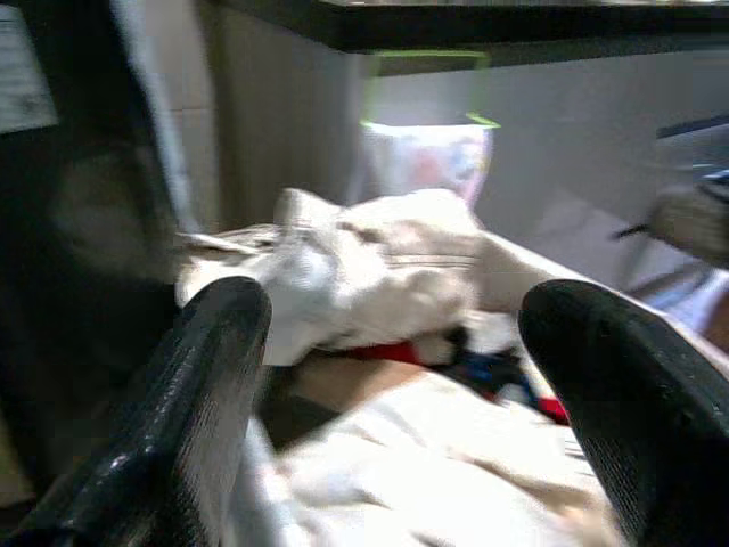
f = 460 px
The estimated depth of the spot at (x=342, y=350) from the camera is 36.1 centimetres.
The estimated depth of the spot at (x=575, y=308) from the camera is 8.5 centimetres.
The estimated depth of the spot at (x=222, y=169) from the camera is 108.6 centimetres.
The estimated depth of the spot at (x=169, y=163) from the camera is 29.9 centimetres.
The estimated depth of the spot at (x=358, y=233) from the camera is 33.4 centimetres.
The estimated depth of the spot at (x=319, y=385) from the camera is 34.7 centimetres.
